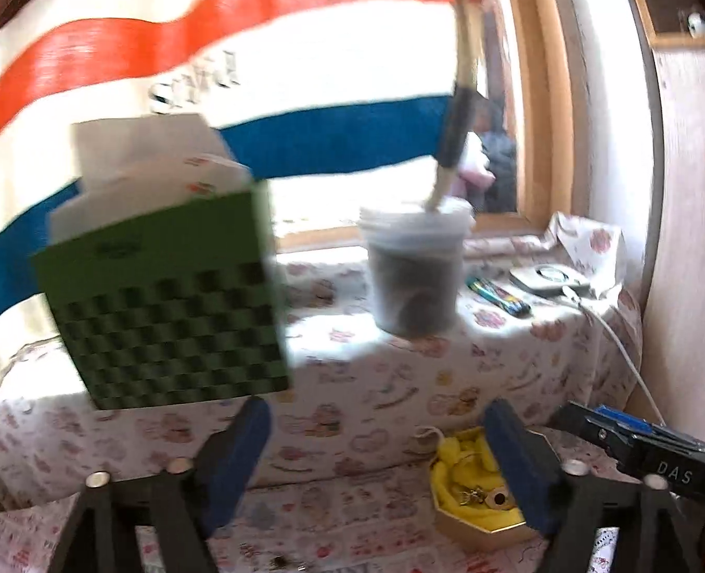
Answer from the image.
How far from the camera would you say pixel (520, 303) is? Say it as you would aloud. Eleven inches.
Report the point-to-point distance between pixel (171, 328) and pixel (432, 221). Say it as you would aloud. Seven inches.
Need the farther of pixel (171, 328) and pixel (426, 341) from the camera. Pixel (426, 341).
How far back from the lens is pixel (338, 74)? Say it as you would aloud. Eight inches.
Measure the straight-line distance from pixel (226, 571) to pixel (338, 74). Say it as you would aloud. Sixteen inches.
Estimate the distance between the camera and pixel (310, 551). Say it as you would aloud. Eight inches.
From the camera's point of view, is pixel (432, 221) more than 6.8 inches away? Yep.
What depth does the camera see pixel (226, 571) at? Say it as you would aloud. Seven inches.
